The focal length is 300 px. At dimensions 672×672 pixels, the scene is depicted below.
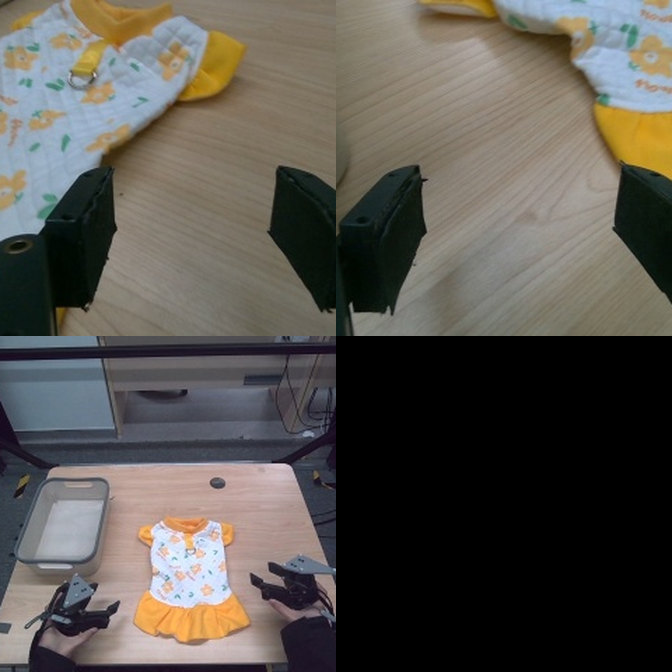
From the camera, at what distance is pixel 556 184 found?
0.520 feet

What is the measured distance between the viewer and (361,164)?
161 millimetres

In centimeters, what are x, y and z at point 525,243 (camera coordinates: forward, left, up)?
(14.1, -1.0, -3.5)

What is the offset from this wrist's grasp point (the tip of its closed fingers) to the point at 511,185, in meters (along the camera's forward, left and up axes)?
(0.043, 0.000, -0.001)

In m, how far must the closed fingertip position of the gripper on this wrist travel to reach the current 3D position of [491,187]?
0.044

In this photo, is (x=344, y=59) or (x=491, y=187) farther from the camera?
(x=344, y=59)

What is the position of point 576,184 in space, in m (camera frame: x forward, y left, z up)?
(0.159, -0.037, -0.008)

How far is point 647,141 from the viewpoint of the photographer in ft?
0.561

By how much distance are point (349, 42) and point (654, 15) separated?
22.2cm

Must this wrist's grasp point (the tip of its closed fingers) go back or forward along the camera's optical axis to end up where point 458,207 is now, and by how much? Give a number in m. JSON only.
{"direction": "forward", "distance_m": 0.036}

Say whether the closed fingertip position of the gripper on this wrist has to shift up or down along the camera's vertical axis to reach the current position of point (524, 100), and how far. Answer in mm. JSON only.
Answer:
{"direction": "up", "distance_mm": 50}

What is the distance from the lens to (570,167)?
6.46 inches

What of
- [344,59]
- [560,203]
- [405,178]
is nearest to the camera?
[405,178]

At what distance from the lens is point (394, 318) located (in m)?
0.122

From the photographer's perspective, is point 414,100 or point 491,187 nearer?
point 491,187

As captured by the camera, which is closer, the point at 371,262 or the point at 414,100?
the point at 371,262

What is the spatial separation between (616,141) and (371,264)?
5.63 inches

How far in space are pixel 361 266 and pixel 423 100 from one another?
0.140m

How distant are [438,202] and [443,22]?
0.154 metres

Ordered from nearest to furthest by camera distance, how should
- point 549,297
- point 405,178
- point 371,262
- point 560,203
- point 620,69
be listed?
point 371,262
point 405,178
point 549,297
point 560,203
point 620,69

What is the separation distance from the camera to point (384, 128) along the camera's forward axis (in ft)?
0.575

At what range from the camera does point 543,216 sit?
0.487 ft

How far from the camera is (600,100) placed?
0.184 m

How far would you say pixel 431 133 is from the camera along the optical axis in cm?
17.4

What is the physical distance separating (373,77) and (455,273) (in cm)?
14.2

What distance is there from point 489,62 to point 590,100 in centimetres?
7.3

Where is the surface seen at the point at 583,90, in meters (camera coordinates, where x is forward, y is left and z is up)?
(0.196, -0.050, 0.050)
